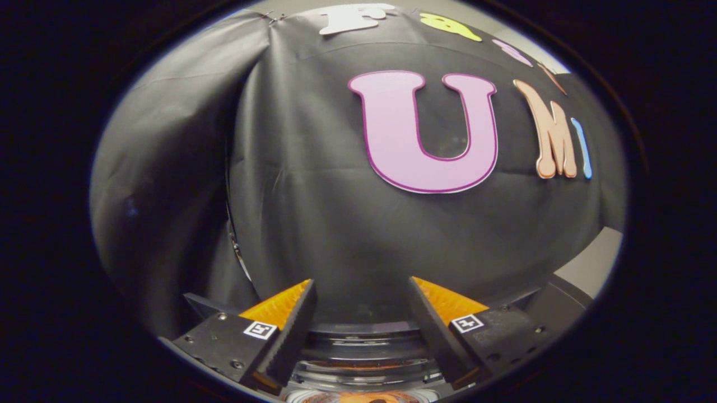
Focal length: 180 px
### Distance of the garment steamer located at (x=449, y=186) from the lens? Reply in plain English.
No garment steamer in view, so I can't say.

### The black cloth wall located at (x=313, y=201) — depth? Reply in plain English.
Looking through the camera, the black cloth wall located at (x=313, y=201) is about 13.4 in away.

### how far away is the small white square tag located at (x=260, y=329) from the camera in this shot
Reply in plain English.
By my estimate, the small white square tag located at (x=260, y=329) is 2.4 in from the camera.

